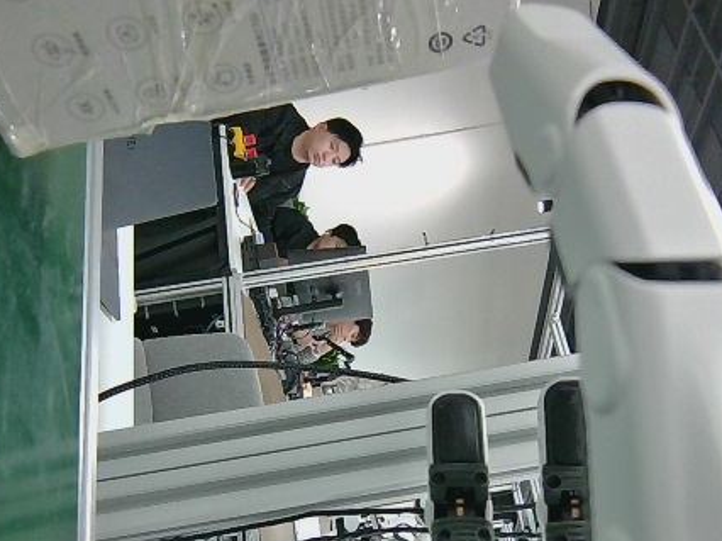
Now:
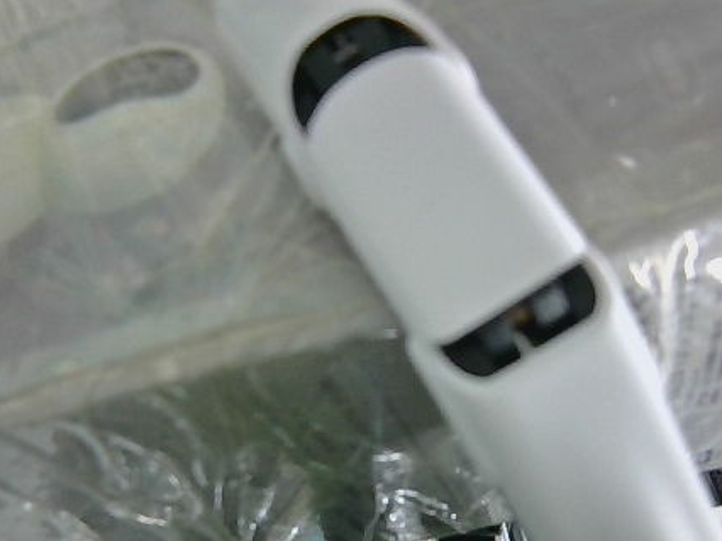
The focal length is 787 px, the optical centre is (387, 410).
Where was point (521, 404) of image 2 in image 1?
moved
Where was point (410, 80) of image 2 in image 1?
moved
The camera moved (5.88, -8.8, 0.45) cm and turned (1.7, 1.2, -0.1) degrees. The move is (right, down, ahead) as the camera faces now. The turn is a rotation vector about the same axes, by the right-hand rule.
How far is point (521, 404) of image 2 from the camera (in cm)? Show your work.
In image 1: it moved, so can't triangulate
Estimated depth ≈ 8.1 cm
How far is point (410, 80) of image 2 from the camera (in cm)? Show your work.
In image 1: it moved, so can't triangulate
Estimated depth ≈ 8.4 cm
